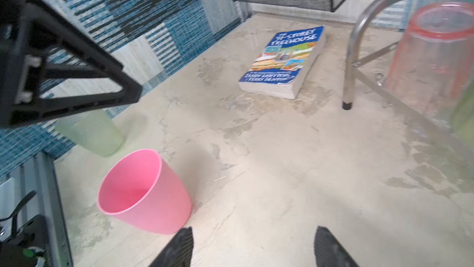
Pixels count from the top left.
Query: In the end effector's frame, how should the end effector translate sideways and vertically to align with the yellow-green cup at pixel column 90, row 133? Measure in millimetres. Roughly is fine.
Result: 304 millimeters left, 103 millimeters down.
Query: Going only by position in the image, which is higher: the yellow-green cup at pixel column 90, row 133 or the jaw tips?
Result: The yellow-green cup at pixel column 90, row 133.
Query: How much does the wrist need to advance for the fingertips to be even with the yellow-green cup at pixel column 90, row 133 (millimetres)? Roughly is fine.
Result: Approx. 282 millimeters.
